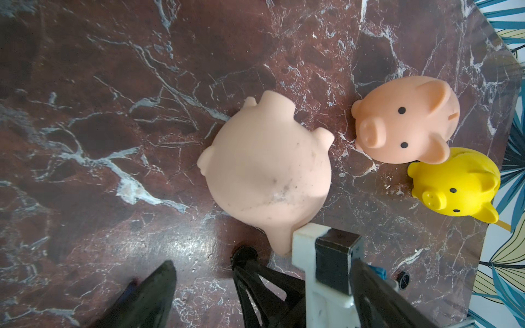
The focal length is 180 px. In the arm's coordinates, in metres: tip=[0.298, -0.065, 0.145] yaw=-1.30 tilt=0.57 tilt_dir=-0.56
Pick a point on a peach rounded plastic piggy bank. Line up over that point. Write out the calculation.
Peach rounded plastic piggy bank: at (407, 115)
Spot straight below the gripper: (212, 200)
Offset right in the image ≈ 0.194 m
Offset up in the image ≈ 0.089 m
Image right, in the arm's axes = (cos(yaw), sin(yaw)) = (cos(-1.30), sin(-1.30)) = (0.267, -0.964)
Image up, in the arm's axes = (-sin(yaw), cos(yaw)) = (0.964, 0.267)
Move = offset right × image right + offset up × image up = 0.194 × (0.267, -0.964) + 0.089 × (0.964, 0.267) = (0.138, -0.163) m
Target = tip + move = (0.298, -0.065) + (0.138, -0.163) = (0.436, -0.228) m
Length of the move = √(0.138² + (-0.163)²) = 0.214 m
Lined up already (within 0.02 m)? 0.214 ≥ 0.02, so no
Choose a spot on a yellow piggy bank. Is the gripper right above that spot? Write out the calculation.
Yellow piggy bank: at (456, 186)
Spot straight below the gripper: (212, 200)
Offset right in the image ≈ 0.353 m
Offset up in the image ≈ 0.000 m
Image right, in the arm's axes = (cos(yaw), sin(yaw)) = (cos(-1.30), sin(-1.30)) = (0.267, -0.964)
Image up, in the arm's axes = (-sin(yaw), cos(yaw)) = (0.964, 0.267)
Move = offset right × image right + offset up × image up = 0.353 × (0.267, -0.964) + 0.000 × (0.964, 0.267) = (0.094, -0.340) m
Target = tip + move = (0.298, -0.065) + (0.094, -0.340) = (0.392, -0.405) m
Length of the move = √(0.094² + (-0.340)²) = 0.353 m
Lined up (within 0.02 m)? 0.353 ≥ 0.02, so no
